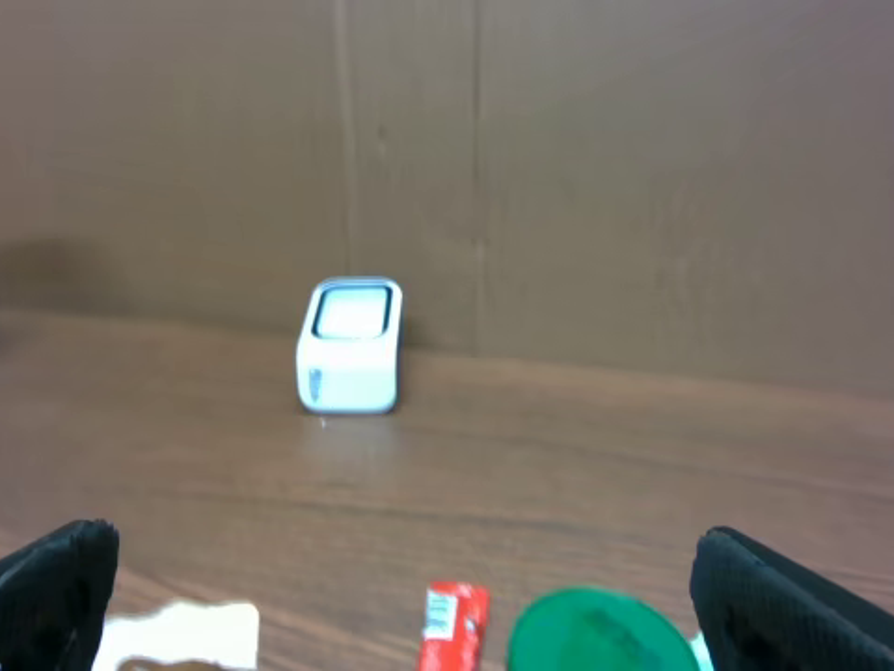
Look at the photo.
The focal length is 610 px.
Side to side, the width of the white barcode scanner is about 4 inches.
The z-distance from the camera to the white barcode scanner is 21 inches.
